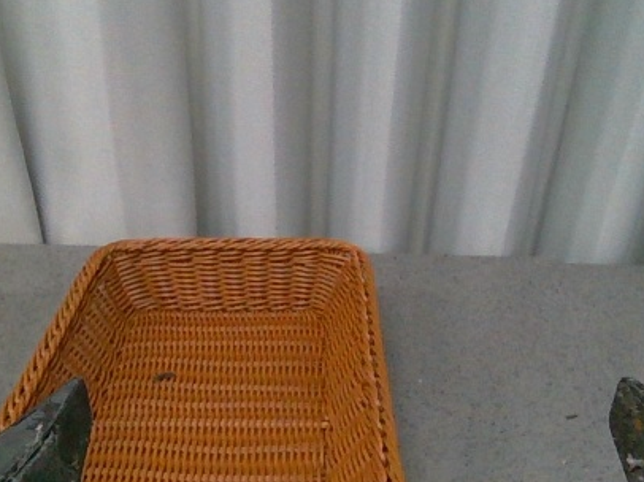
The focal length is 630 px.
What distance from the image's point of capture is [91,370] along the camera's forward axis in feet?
1.553

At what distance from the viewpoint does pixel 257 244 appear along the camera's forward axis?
572mm

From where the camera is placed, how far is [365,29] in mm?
601

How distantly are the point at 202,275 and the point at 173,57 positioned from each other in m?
0.204

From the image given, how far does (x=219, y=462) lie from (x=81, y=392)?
346 millimetres

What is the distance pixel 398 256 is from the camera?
0.705m

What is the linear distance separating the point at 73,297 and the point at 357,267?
23.5 centimetres

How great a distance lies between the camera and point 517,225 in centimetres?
69.2

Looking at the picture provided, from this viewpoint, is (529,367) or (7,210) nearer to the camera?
(529,367)

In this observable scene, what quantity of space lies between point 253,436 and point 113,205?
322mm

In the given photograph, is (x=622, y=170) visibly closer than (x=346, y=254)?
No

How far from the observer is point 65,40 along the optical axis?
56.9 cm

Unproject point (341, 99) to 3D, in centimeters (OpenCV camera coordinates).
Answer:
(1.9, -14.2, 63.8)

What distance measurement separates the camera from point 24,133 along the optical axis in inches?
25.09

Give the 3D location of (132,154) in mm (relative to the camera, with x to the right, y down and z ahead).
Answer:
(-184, -84, 605)

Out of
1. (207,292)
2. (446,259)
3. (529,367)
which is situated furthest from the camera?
(446,259)

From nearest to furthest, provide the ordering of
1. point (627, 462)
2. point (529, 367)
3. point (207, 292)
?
point (627, 462) → point (529, 367) → point (207, 292)

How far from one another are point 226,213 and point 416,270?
0.210 metres

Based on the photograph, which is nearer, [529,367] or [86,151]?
[529,367]

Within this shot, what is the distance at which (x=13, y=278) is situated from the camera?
634 millimetres

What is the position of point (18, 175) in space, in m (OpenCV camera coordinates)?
(-0.318, -0.069, 0.643)

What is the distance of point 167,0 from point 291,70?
127 mm

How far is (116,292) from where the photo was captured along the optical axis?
0.553 meters
